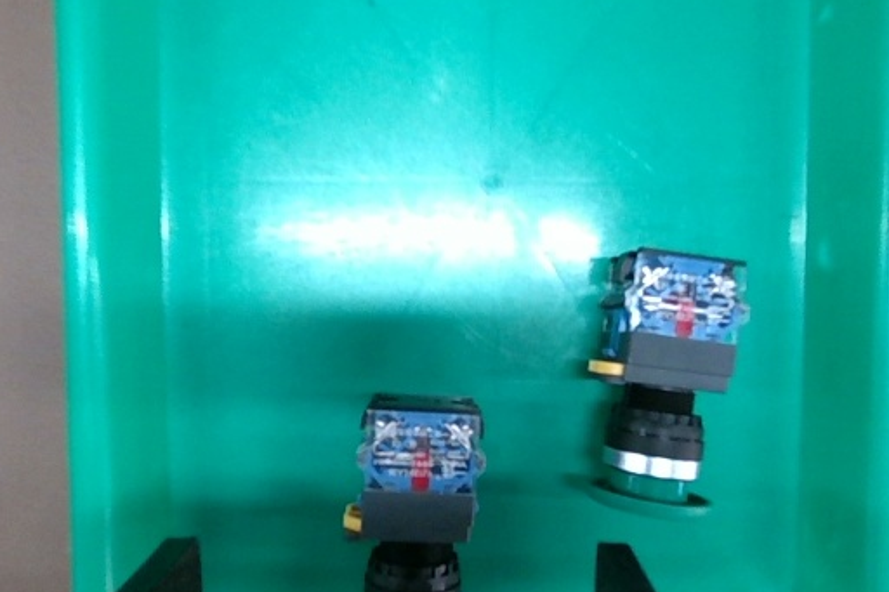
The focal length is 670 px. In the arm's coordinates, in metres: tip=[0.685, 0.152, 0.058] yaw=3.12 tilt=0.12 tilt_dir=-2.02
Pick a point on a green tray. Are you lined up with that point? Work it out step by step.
Green tray: at (410, 122)
Going straight down, the gripper lands at: (405, 521)
Error right in the image ≈ 0.004 m
Error up in the image ≈ 0.122 m
Image right, in the arm's axes = (cos(yaw), sin(yaw)) = (cos(3.12), sin(3.12)) = (-1.000, 0.022)
Image up, in the arm's axes = (-sin(yaw), cos(yaw)) = (-0.022, -1.000)
Move = error right × image right + error up × image up = 0.004 × (-1.000, 0.022) + 0.122 × (-0.022, -1.000) = (-0.007, -0.122) m
Target = tip + move = (0.685, 0.152) + (-0.007, -0.122) = (0.678, 0.030) m
Distance to move = √((-0.007)² + (-0.122)²) = 0.122 m
Lined up (within 0.02 m)? 0.122 ≥ 0.02, so no
